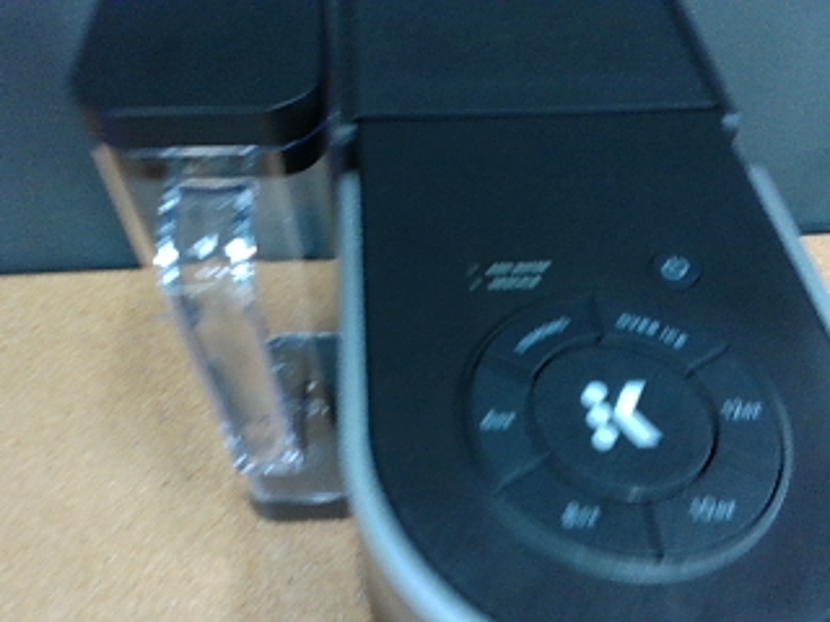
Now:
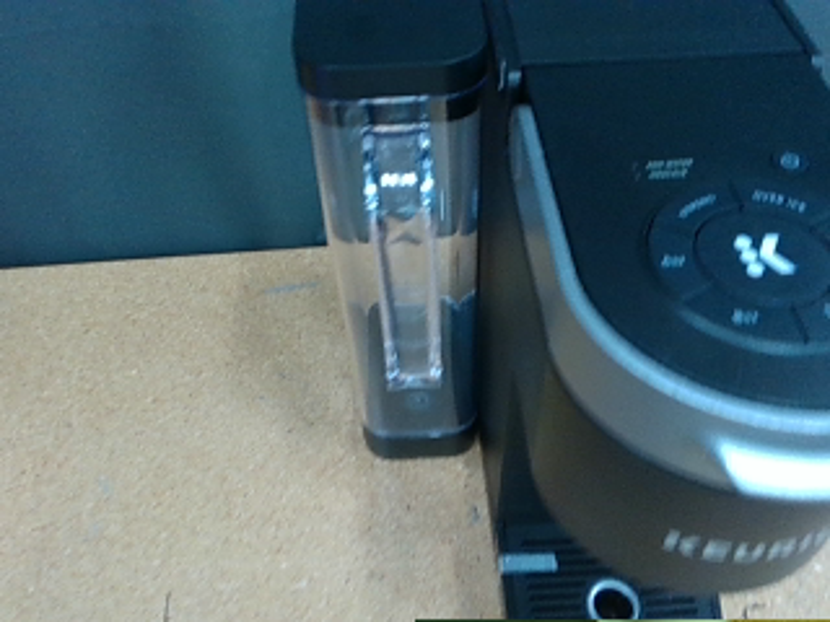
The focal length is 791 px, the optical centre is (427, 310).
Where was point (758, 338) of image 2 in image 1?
[594, 551]
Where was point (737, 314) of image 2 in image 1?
[571, 512]
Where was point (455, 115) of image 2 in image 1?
[293, 167]
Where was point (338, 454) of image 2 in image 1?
[217, 514]
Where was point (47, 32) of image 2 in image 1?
out of view
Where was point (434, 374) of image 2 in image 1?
[289, 459]
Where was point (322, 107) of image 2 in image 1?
[120, 157]
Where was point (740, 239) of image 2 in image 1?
[592, 389]
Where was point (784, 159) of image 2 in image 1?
[667, 266]
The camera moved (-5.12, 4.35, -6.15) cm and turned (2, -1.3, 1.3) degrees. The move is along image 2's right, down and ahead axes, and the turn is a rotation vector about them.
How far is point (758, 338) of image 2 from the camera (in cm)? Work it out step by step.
Match in image 1: (594, 551)
Lens distortion: small
Without the rotation = (594, 551) rotated by (-2, 1.3, -1.3) degrees = (621, 579)
Disparity in y = 579 - 338 = 241 px
Pixels from centre = 579 - 310 = 269 px
Depth = (focal length * move down - pixels from centre * move ahead) / disparity = (791 * 4.35 - 269 * (-6.15)) / 241 = (3440.85 - (-1654.35)) / 241 = 5095.2 / 241 = 21.1 cm
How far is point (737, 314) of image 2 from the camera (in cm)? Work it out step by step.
Match in image 1: (571, 512)
Lens distortion: small
Without the rotation = (571, 512) rotated by (-2, 1.3, -1.3) degrees = (596, 539)
Disparity in y = 539 - 314 = 225 px
Pixels from centre = 539 - 310 = 229 px
Depth = (focal length * move down - pixels from centre * move ahead) / disparity = (791 * 4.35 - 229 * (-6.15)) / 225 = (3440.85 - (-1408.35)) / 225 = 4849.2 / 225 = 21.6 cm
